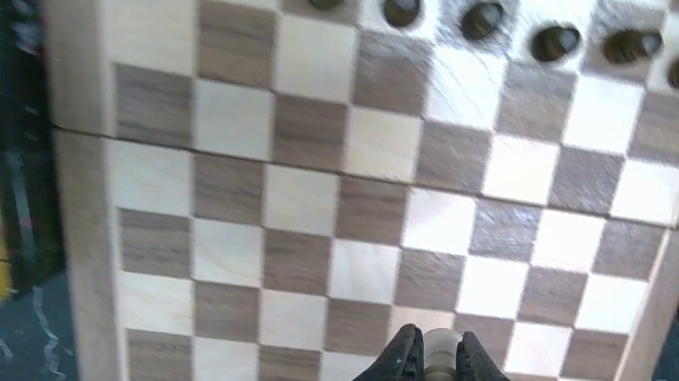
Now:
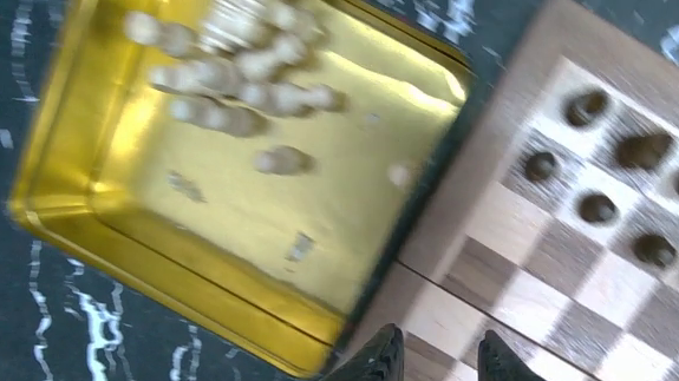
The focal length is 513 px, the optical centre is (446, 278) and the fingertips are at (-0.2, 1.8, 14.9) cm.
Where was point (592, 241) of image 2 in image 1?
[255, 9]
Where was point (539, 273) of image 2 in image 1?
[219, 75]
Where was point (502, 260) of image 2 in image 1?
[169, 77]
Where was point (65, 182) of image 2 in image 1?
out of view
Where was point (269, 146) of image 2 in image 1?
out of view
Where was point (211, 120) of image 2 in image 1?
out of view
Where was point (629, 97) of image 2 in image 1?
out of view
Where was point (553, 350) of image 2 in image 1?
[285, 162]
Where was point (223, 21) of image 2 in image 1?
out of view
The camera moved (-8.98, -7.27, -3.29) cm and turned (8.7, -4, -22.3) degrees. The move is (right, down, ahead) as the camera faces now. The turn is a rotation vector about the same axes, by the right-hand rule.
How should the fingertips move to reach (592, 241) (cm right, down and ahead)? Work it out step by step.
Same point in image 1: (255, 9)
Lens distortion: small
Corrected for the turn = (255, 9) rotated by (-8.7, 4, 22.3) degrees = (397, 63)
Parallax in x = 397 − 592 = -195 px
Pixels from centre = 397 − 446 = -49 px
Depth = (focal length × move right − pixels from centre × move ahead) / parallax = (513 × (-8.98) − (-49) × (-3.29)) / (-195) = (-4606.74 − 161.21) / (-195) = -4767.95 / (-195) = 24.5 cm
Right of the camera = (x − centre x) × depth / focal length = (592 − 446) × 24.5 / 513 = 7.0 cm
Down from the camera = (y − centre y) × depth / focal length = (241 − 278) × 24.5 / 513 = -1.8 cm
From the fingertips = (right, down, depth) − fingertips = (7.0, -1.8, 24.5) − (-0.2, 1.8, 14.9) = (7.2, -3.6, 9.6) cm
If I closed now, would that point be between the fingertips? no
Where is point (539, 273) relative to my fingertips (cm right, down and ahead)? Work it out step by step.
Same point in image 1: (219, 75)
Lens distortion: small
Corrected for the turn = (219, 75) rotated by (-8.7, 4, 22.3) degrees = (343, 105)
Parallax in x = 343 − 539 = -196 px
Pixels from centre = 343 − 446 = -103 px
Depth = (focal length × move right − pixels from centre × move ahead) / parallax = (513 × (-8.98) − (-103) × (-3.29)) / (-196) = (-4606.74 − 338.87) / (-196) = -4945.61 / (-196) = 25.2 cm
Right of the camera = (x − centre x) × depth / focal length = (539 − 446) × 25.2 / 513 = 4.6 cm
Down from the camera = (y − centre y) × depth / focal length = (273 − 278) × 25.2 / 513 = -0.2 cm
From the fingertips = (right, down, depth) − fingertips = (4.6, -0.2, 25.2) − (-0.2, 1.8, 14.9) = (4.8, -2.0, 10.3) cm
If I closed now, would that point be between the fingertips? no
